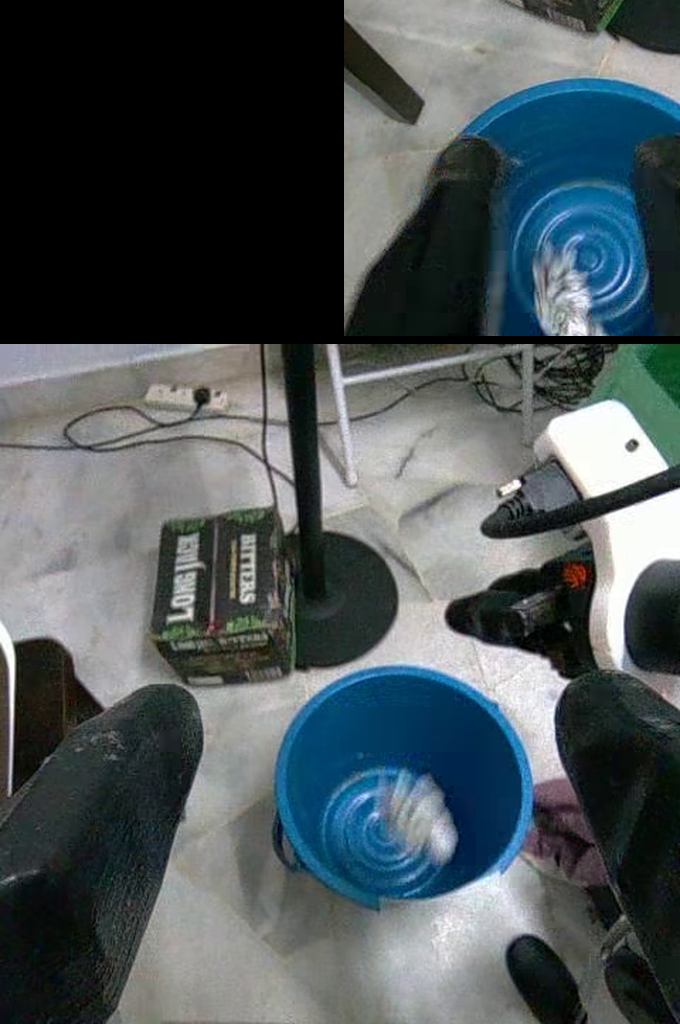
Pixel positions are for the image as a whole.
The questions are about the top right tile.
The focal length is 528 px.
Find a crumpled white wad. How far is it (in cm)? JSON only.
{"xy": [566, 314], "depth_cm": 57.9}
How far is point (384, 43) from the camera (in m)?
0.76
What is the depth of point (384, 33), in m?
0.76
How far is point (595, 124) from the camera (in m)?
0.49
